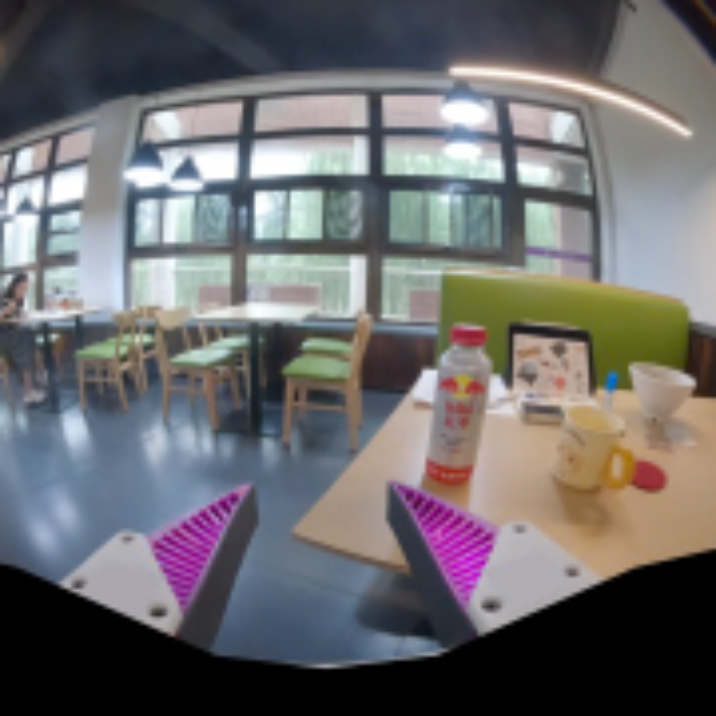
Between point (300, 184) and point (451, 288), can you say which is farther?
point (300, 184)

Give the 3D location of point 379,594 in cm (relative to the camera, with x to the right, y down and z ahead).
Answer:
(9.7, 84.6, 103.0)

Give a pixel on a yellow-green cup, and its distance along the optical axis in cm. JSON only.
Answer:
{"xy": [590, 447], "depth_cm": 34.2}

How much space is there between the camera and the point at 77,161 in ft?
7.935

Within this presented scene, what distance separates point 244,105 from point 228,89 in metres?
0.272

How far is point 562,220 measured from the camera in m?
2.776

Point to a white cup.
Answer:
[662,395]

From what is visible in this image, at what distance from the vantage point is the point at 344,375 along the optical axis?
199.0 cm

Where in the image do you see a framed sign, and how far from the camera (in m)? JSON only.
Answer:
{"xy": [550, 363], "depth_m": 0.788}

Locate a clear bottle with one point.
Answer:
(459, 407)

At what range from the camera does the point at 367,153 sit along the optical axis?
9.578 feet

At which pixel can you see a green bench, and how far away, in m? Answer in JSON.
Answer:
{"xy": [566, 312], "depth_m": 1.228}

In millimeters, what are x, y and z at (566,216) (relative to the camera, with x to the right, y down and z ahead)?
(2103, -1367, 2759)

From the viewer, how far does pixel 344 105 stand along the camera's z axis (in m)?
2.816

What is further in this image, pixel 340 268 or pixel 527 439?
pixel 340 268

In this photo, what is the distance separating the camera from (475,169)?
2.845 m

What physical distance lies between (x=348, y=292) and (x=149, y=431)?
2118mm

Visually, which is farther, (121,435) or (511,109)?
(511,109)

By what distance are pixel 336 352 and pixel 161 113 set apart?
347.5cm

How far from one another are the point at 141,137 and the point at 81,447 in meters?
3.209

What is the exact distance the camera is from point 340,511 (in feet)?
1.118

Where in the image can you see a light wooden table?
(670,507)

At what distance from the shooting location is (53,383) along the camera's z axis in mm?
1998
